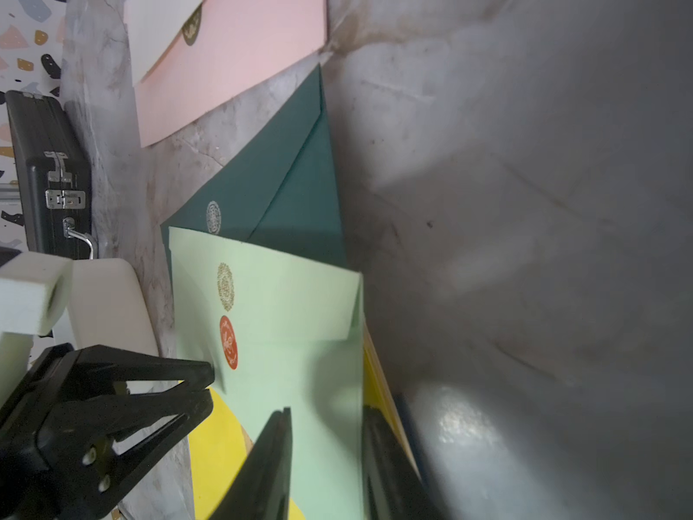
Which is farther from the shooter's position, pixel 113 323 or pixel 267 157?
pixel 113 323

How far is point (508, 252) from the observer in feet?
0.28

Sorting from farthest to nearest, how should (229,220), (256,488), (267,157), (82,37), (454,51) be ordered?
(82,37), (229,220), (267,157), (454,51), (256,488)

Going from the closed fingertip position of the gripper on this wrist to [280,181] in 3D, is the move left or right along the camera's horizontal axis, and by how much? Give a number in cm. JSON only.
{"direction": "left", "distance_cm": 2.5}

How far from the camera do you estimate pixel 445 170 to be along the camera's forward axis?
9.3 centimetres

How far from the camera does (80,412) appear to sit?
5.51 inches

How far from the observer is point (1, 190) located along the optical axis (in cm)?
61.7

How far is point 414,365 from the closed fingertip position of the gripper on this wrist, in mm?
36

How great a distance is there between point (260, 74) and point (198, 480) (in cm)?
26.8

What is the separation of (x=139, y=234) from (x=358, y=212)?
0.28 m

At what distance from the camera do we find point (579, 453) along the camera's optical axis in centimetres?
8.2

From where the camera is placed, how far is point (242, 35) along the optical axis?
14.2 centimetres

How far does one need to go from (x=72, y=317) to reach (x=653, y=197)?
35.4 centimetres

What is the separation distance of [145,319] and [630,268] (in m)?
0.35

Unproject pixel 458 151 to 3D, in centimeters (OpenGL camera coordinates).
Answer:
(3.3, 3.0, -9.0)

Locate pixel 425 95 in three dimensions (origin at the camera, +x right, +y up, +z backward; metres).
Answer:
(0.025, 0.049, -0.094)

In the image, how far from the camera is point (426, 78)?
93 mm

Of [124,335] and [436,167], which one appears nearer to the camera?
[436,167]

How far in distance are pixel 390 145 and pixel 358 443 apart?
94 mm

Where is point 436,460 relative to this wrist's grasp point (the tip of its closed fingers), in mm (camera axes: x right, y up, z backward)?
(39, -18, -13)

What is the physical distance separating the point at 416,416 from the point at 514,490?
3.3 centimetres

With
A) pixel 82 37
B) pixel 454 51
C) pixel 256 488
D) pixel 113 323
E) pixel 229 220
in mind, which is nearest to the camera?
pixel 256 488

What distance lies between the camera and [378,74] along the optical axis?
102 millimetres

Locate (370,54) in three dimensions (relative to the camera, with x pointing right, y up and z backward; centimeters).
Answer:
(0.8, 6.7, -10.3)

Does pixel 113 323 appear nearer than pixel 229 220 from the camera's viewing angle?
No

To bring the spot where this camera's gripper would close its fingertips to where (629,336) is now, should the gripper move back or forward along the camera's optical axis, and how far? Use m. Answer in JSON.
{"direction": "back", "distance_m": 0.022}

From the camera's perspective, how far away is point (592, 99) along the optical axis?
7.1 centimetres
